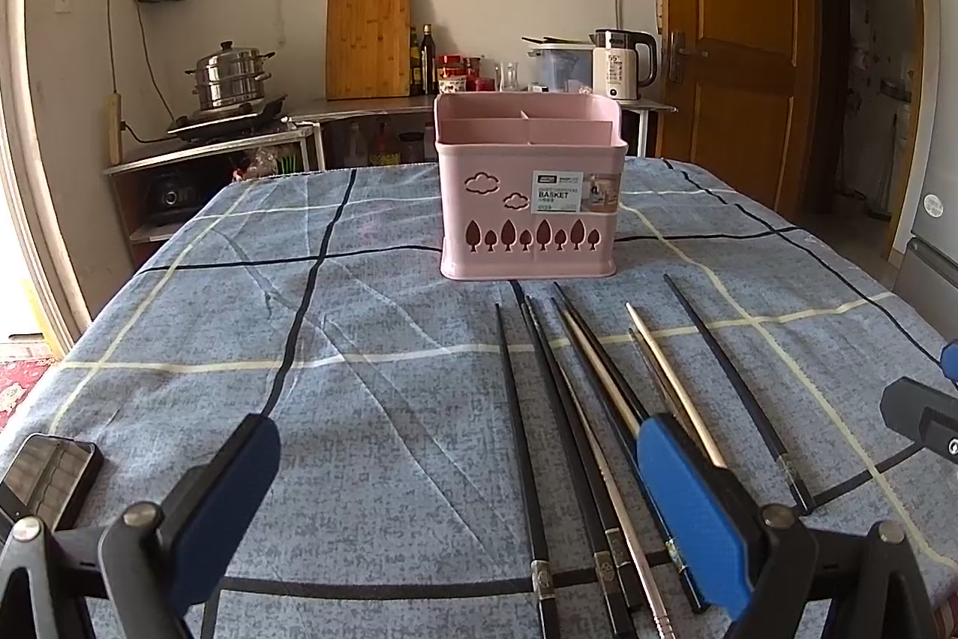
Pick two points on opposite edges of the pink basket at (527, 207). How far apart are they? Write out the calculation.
Real size ≈ 14.1 cm
Edges: (440, 187), (621, 181)
Size in the image = √((621 - 440)² + (187 - 181)²) = 181 px
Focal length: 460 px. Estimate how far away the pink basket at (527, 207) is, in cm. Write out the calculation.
Distance = focal length × real size / size in the image = 460 × 14.1 / 181 = 35.8 cm
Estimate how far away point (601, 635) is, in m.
0.129
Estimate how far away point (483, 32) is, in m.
1.545
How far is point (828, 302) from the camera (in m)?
0.310
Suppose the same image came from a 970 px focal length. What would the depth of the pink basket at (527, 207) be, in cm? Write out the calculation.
Distance = focal length × real size / size in the image = 970 × 14.1 / 181 = 75.6 cm
